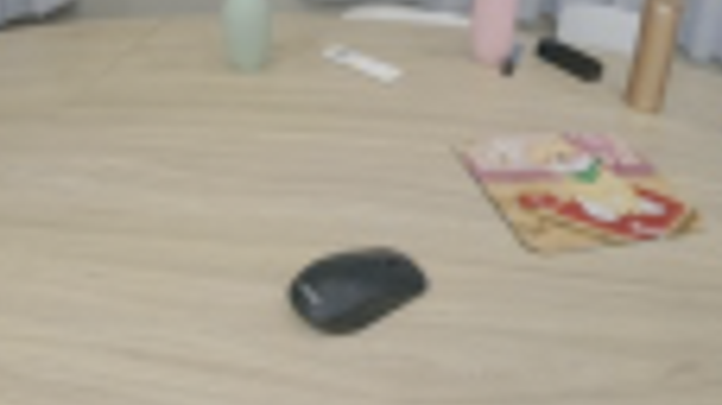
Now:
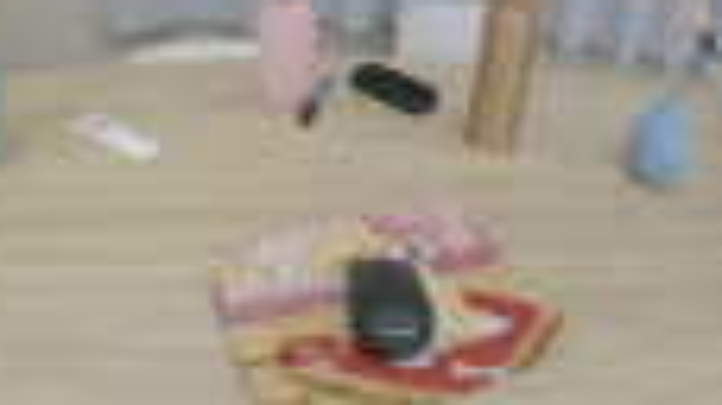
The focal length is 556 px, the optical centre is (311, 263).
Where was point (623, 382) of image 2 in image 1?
out of view
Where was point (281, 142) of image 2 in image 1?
[491, 83]
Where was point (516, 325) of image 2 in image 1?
[669, 211]
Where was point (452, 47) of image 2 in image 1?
[605, 40]
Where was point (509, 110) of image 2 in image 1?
[659, 80]
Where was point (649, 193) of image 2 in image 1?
out of view
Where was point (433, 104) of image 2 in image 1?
[599, 75]
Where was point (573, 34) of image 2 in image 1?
[701, 45]
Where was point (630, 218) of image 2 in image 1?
out of view
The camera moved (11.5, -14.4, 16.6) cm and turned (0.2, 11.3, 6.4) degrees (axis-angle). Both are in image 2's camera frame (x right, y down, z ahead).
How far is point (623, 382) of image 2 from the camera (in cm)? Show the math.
In image 1: out of view, so can't triangulate
Estimated depth ≈ 38.1 cm
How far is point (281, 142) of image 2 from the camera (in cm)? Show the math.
In image 1: (491, 83)
Lens distortion: too large to triangulate
Estimated depth ≈ 63.2 cm
